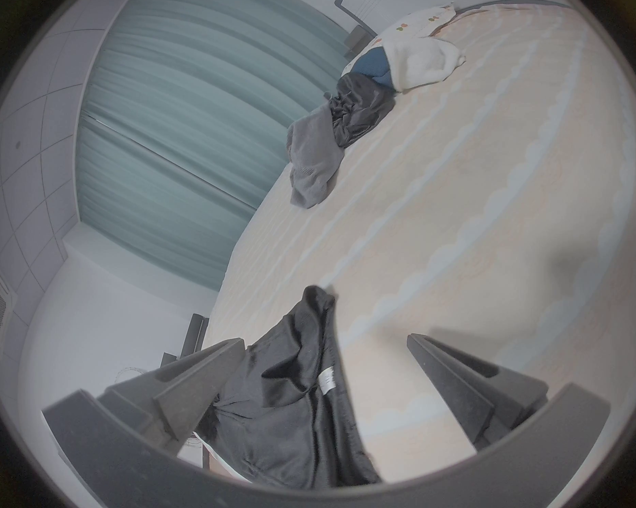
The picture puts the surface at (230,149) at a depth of 49.0 inches.
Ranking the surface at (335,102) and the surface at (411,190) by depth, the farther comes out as the surface at (335,102).
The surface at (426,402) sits 2.9 inches from the camera.
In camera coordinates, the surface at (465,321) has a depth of 3.2 inches.
